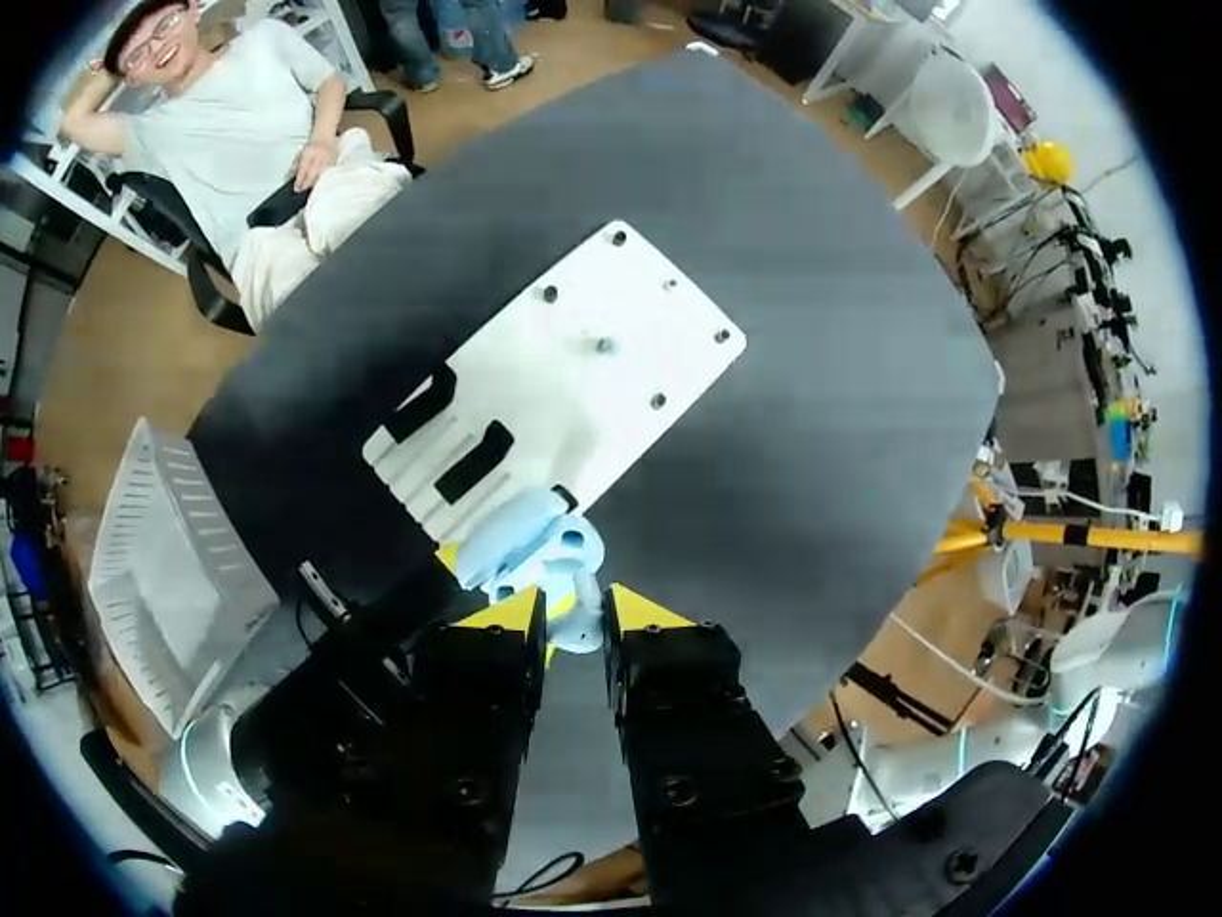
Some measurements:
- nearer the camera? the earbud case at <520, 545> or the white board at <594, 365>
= earbud case
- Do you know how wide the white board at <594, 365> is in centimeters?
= 15.9
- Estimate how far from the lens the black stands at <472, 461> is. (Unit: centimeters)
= 27.6
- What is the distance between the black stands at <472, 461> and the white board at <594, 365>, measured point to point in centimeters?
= 11.8
